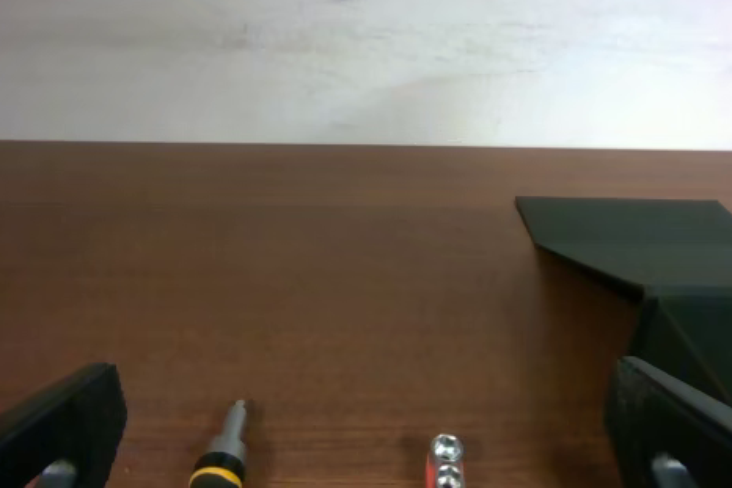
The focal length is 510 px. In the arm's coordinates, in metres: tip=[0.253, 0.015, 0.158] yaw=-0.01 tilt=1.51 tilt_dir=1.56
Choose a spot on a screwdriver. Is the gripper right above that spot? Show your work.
Screwdriver: pixel (220, 463)
Where the gripper would land: below the image
Offset right in the image ≈ -0.066 m
Offset up in the image ≈ 0.082 m
Image right, in the arm's axes = (cos(yaw), sin(yaw)) = (cos(-0.01), sin(-0.01)) = (1.000, -0.010)
Image up, in the arm's axes = (-sin(yaw), cos(yaw)) = (0.010, 1.000)
Move = offset right × image right + offset up × image up = -0.066 × (1.000, -0.010) + 0.082 × (0.010, 1.000) = (-0.065, 0.083) m
Goal = tip + move = (0.253, 0.015) + (-0.065, 0.083) = (0.188, 0.098) m
Distance to move = √((-0.065)² + 0.083²) = 0.105 m
Lined up (within 0.02 m)? 0.105 ≥ 0.02, so no
